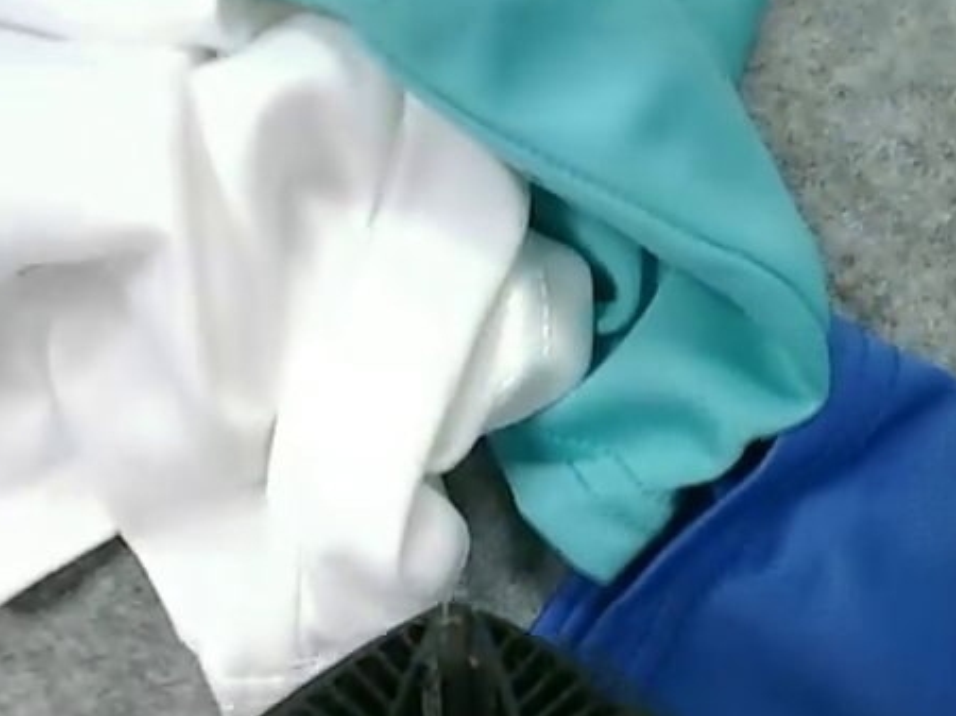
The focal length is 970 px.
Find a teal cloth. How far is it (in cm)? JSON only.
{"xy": [595, 66], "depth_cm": 12.6}
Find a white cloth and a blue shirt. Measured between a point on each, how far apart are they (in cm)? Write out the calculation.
White cloth: at (185, 304), depth ≈ 13.2 cm
Blue shirt: at (916, 636), depth ≈ 15.2 cm
Difference across the image ≈ 11.8 cm
Depth difference = 15.2 − 13.2 = 2.0 cm
Total distance = √(difference across the image² + depth difference²) = √(11.8² + 2.0²) = 12.0 cm
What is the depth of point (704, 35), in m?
0.142
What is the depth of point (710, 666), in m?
0.156
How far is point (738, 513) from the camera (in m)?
0.155
